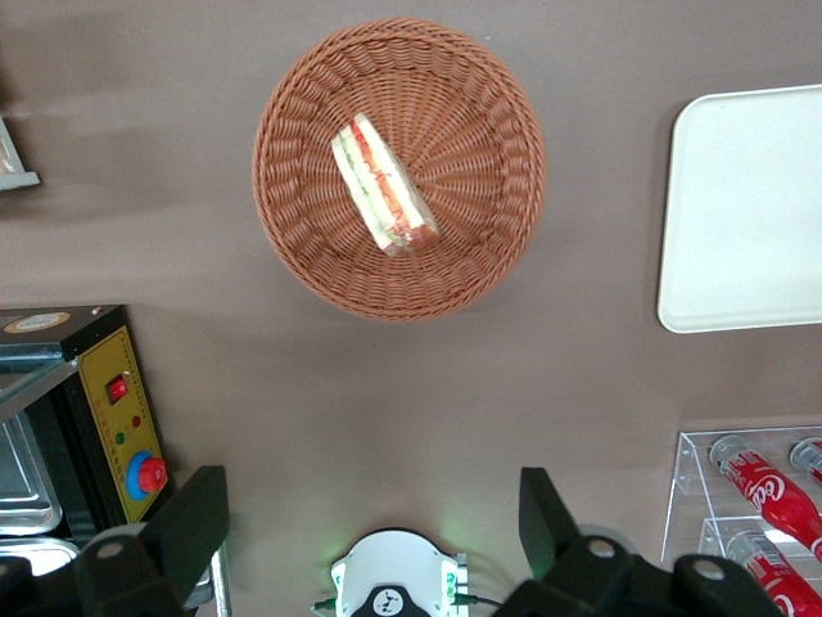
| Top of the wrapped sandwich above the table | 12.8 centimeters |
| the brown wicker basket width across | 28.9 centimeters |
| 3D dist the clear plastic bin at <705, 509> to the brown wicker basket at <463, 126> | 62.2 centimeters |
